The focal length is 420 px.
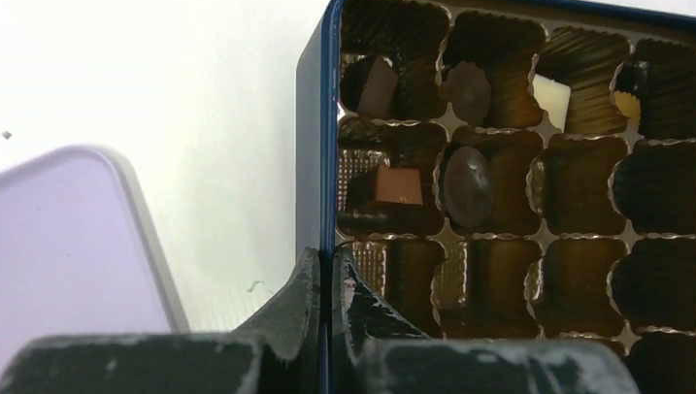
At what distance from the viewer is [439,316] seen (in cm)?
19.9

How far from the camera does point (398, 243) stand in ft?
0.609

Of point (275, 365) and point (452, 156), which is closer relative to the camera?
point (275, 365)

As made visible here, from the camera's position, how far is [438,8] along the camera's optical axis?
166 mm

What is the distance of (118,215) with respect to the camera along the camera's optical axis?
26.9cm

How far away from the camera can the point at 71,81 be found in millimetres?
294

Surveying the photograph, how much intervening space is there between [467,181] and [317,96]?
85 millimetres

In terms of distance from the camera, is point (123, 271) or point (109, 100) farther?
point (109, 100)

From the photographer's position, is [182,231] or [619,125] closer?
[619,125]

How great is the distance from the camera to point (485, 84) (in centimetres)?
20.0

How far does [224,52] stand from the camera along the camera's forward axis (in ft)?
0.980

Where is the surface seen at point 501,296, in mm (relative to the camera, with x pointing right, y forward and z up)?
(72, 199, -47)

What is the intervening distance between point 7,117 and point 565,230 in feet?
1.200

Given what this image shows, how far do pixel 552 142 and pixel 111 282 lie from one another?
0.868ft

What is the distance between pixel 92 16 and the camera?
307 millimetres

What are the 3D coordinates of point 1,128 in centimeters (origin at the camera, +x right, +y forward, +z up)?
(-24.4, 28.5, 4.8)

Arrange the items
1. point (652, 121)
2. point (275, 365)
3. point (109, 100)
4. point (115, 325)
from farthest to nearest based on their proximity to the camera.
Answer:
point (109, 100) > point (115, 325) > point (652, 121) > point (275, 365)

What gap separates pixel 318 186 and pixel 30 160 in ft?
0.808

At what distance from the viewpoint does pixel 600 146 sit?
19.8 centimetres

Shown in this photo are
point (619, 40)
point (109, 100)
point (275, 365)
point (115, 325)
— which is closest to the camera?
point (275, 365)

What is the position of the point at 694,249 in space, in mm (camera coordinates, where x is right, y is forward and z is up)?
(155, 190, -24)

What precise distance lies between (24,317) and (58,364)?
29.2 cm

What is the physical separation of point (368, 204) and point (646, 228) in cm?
14.1
